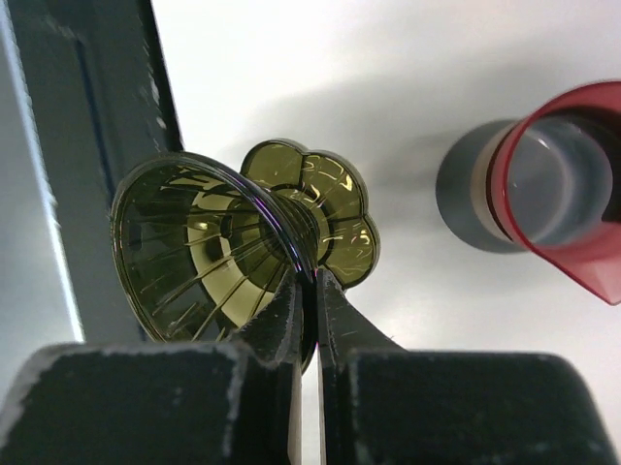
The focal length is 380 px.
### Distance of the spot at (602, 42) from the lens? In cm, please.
24.1 cm

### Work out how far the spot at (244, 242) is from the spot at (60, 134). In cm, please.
22.7 cm

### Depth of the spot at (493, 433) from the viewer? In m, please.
0.029 m

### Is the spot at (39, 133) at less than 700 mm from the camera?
yes

